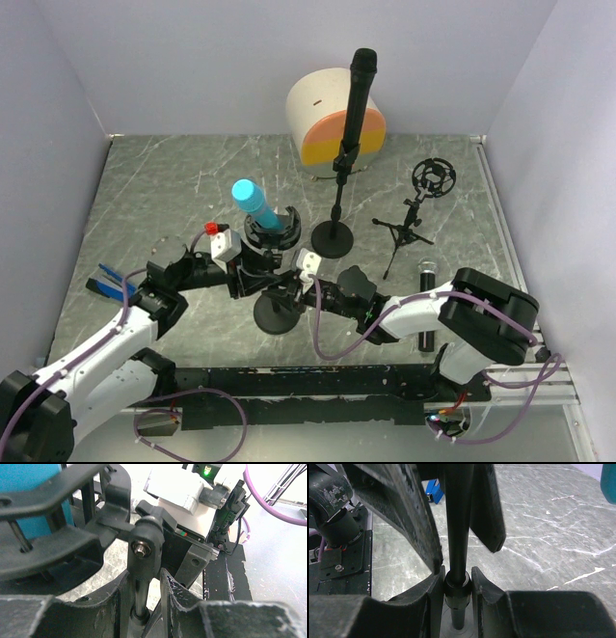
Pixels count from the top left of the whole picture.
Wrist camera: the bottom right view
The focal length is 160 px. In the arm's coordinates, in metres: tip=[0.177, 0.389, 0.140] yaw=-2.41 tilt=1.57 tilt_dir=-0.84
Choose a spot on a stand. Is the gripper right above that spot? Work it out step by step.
Stand: at (456, 518)
Going straight down, the gripper lands at: (461, 614)
Gap right in the picture ≈ 0.000 m
Gap up in the picture ≈ -0.021 m, after correcting for the viewing angle (in raw pixels, the point is above the landing spot)
Picture right, in the arm's axes = (cos(yaw), sin(yaw)) = (cos(-2.41), sin(-2.41)) = (-0.744, -0.668)
Picture up, in the arm's axes = (-sin(yaw), cos(yaw)) = (0.668, -0.744)
Move = gap right * picture right + gap up * picture up = 0.000 * (-0.744, -0.668) + (-0.021) * (0.668, -0.744) = (-0.014, 0.016) m
Goal = tip + move = (0.177, 0.389) + (-0.014, 0.016) = (0.163, 0.405) m
Length of the move = sqrt((-0.014)^2 + 0.016^2) = 0.021 m
Lined up (within 0.02 m)? 0.021 >= 0.02, so no
